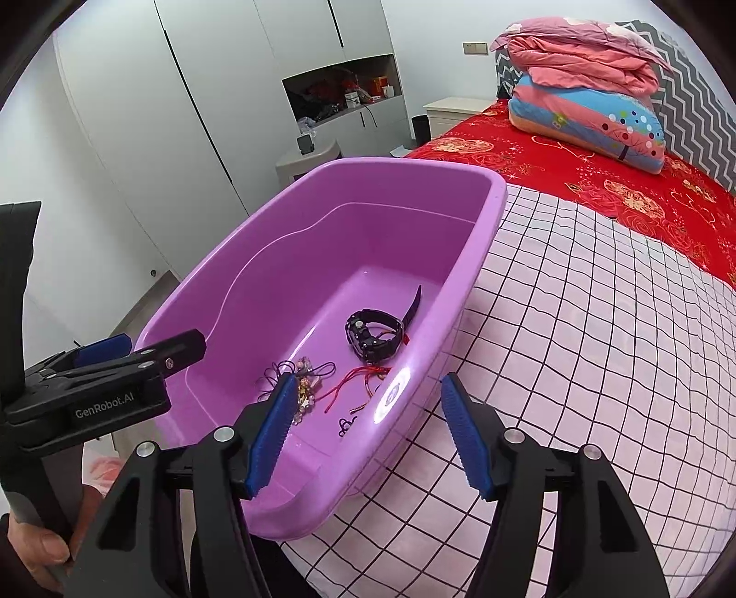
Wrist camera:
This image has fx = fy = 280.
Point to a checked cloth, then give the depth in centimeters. column 575, row 344, 30.2 centimetres
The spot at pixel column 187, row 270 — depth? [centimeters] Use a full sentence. The depth at the spot at pixel column 187, row 270 is 127.3 centimetres.
